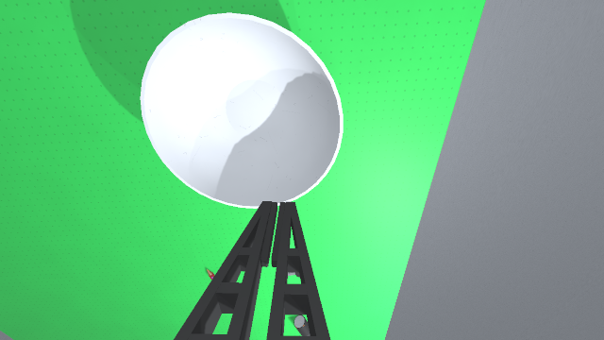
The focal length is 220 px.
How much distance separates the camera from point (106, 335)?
51.6 centimetres

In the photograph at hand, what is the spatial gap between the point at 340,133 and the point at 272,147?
4.03 inches

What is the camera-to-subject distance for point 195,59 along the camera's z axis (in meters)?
0.200

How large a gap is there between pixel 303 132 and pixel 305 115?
0.020 meters

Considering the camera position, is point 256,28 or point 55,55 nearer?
point 256,28

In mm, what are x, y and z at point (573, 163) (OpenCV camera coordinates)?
(1569, -35, 1277)

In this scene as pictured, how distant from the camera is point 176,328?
50.3 cm

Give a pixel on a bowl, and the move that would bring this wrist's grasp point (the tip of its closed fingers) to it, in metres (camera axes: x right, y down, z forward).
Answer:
(242, 110), offset (-0.058, -0.084, 0.156)

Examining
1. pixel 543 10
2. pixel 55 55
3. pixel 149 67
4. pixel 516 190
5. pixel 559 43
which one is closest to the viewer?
pixel 149 67

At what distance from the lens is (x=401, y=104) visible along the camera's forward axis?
25.5cm

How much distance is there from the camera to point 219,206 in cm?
32.7

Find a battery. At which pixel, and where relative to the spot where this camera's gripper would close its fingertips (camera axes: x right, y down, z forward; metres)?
(301, 325), offset (0.009, 0.309, 0.365)

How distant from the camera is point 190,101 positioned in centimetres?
22.7

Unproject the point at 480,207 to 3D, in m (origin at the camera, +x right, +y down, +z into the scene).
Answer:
(1.160, 0.242, 1.433)

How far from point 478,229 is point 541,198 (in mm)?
397

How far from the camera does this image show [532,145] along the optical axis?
1216 millimetres

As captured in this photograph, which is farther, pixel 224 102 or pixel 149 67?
pixel 224 102

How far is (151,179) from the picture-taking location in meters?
0.302

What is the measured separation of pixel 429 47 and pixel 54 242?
0.603 meters
